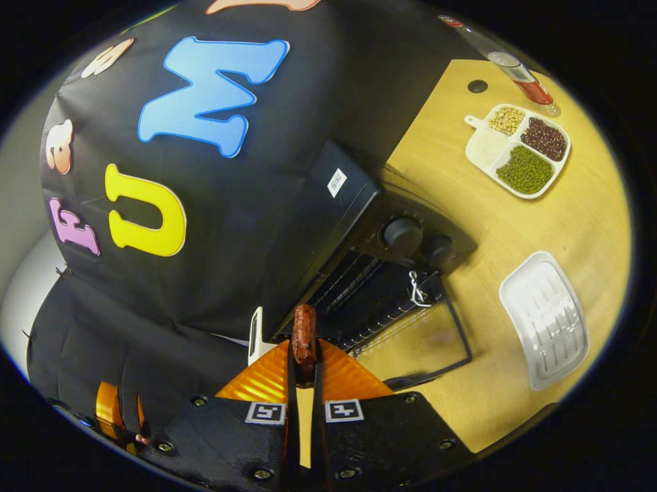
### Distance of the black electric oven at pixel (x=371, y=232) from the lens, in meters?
I'd estimate 0.204 meters.

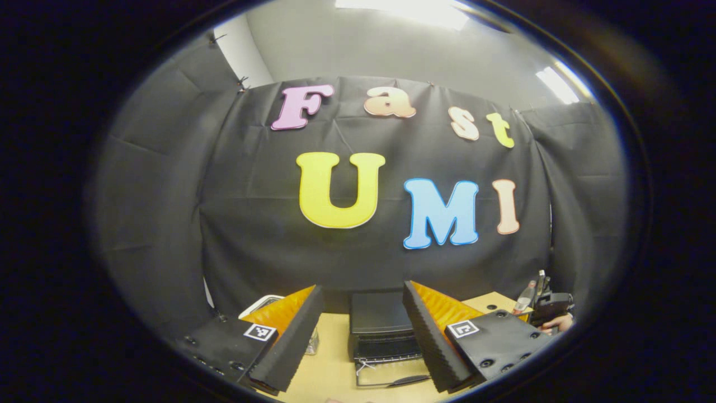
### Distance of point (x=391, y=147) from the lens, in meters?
I'd estimate 0.731 meters.

